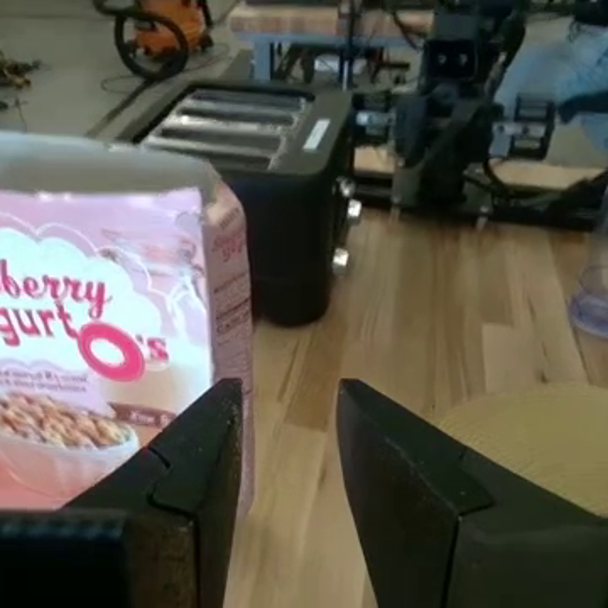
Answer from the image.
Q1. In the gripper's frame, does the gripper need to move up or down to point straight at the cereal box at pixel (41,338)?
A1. down

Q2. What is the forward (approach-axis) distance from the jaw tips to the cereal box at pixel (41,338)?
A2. around 172 millimeters

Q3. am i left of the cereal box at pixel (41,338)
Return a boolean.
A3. false

